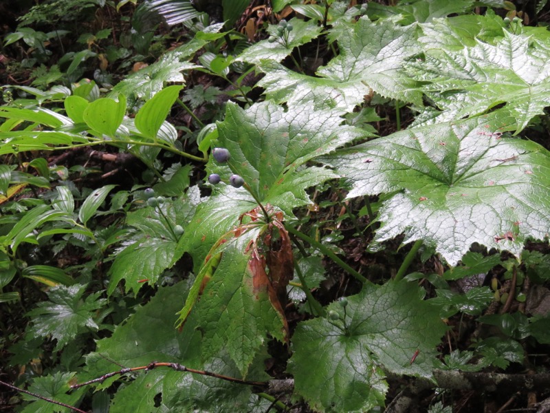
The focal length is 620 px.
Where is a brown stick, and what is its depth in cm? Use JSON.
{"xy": [171, 366], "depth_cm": 81.0}
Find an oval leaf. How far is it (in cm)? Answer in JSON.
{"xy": [156, 111], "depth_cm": 96.6}
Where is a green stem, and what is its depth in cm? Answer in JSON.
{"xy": [133, 143], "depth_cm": 104.6}
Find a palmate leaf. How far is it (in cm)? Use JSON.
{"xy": [265, 164], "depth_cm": 80.8}
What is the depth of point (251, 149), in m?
0.819
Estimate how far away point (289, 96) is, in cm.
95.6
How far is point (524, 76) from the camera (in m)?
0.838
